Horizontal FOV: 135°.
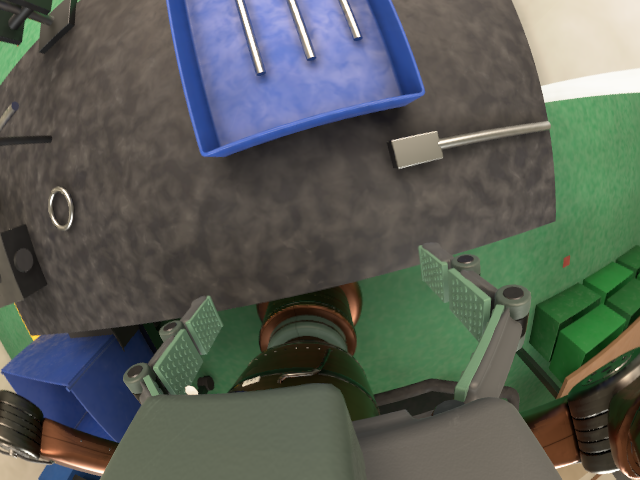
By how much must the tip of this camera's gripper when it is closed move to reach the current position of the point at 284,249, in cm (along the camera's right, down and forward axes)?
(-6.3, -1.4, 33.3)

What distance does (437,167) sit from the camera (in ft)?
1.520

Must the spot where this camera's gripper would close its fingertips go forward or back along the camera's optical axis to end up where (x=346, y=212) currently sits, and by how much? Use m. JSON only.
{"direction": "forward", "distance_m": 0.316}

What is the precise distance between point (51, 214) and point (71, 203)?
0.331ft

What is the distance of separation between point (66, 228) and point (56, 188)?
10.4 cm

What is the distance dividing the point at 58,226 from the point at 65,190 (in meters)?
0.101

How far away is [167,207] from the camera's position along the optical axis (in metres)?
0.474

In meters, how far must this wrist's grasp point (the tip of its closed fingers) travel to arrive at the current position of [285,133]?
0.322

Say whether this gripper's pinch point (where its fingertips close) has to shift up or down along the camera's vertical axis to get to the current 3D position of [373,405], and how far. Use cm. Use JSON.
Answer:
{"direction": "down", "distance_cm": 34.2}

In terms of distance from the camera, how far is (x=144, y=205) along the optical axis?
1.546 ft

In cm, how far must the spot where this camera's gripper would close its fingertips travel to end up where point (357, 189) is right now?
33.5

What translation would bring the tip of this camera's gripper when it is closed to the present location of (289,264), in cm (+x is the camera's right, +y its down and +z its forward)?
(-5.5, 1.5, 34.2)

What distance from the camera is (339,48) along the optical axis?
1.294 feet

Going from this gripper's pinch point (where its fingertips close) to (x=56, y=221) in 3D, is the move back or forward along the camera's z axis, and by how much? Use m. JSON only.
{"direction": "forward", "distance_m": 0.291}

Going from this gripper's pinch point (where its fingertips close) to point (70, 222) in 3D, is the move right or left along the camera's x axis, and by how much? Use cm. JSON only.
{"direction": "left", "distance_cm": 60.0}

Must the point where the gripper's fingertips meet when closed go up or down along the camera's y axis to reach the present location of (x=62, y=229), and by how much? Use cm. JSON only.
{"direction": "up", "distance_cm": 5.8}

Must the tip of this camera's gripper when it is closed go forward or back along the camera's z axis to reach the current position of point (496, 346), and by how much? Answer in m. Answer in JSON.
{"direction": "back", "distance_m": 0.099}

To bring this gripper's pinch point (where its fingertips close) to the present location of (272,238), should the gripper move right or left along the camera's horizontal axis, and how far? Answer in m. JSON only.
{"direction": "left", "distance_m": 0.084}

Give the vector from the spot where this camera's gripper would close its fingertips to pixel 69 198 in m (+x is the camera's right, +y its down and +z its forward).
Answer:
(-0.591, -0.130, 0.276)

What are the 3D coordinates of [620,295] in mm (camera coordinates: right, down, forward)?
(2357, 435, 1146)
